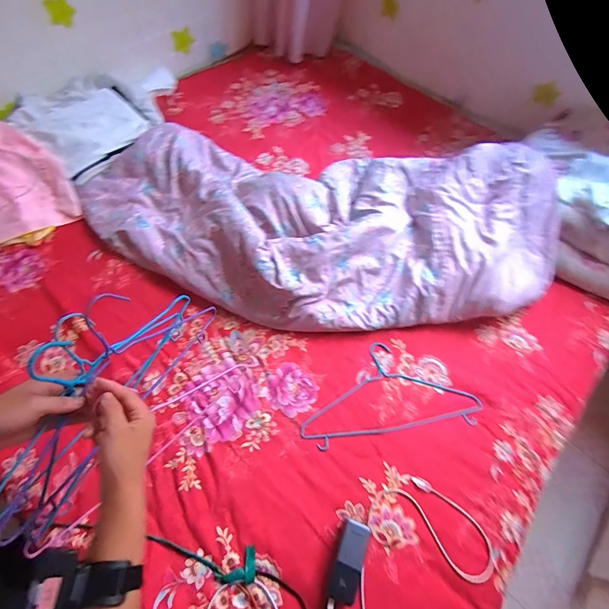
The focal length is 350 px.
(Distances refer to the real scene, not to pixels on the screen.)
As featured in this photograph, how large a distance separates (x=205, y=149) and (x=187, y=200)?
221mm

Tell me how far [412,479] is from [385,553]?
15.3 centimetres

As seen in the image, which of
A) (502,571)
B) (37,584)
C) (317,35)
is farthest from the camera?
(317,35)

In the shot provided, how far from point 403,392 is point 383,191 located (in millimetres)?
589

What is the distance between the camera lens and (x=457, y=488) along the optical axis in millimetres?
761

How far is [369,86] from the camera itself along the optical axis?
4.719 feet

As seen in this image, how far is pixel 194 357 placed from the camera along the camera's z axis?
0.862 m

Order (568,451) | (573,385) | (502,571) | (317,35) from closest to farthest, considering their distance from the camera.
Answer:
(502,571) → (573,385) → (568,451) → (317,35)

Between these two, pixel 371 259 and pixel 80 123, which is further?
pixel 80 123

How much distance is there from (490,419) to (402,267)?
17.17 inches

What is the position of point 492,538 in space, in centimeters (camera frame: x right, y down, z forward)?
(37.7, 46.8, 69.6)

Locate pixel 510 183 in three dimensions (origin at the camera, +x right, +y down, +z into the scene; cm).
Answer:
(60.9, -35.8, 102.9)

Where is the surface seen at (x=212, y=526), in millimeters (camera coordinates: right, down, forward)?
(-184, 444, 693)

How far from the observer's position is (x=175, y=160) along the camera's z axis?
1079mm

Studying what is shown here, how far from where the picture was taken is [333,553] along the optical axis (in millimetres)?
668

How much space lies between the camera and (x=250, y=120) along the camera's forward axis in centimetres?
132.6

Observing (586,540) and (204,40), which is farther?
(204,40)

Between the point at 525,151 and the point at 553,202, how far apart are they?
190 mm

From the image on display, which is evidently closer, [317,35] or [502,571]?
[502,571]

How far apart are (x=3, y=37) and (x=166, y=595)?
5.131ft

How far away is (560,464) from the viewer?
1331mm

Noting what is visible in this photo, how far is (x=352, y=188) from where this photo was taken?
101.0 centimetres

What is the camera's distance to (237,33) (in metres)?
1.537
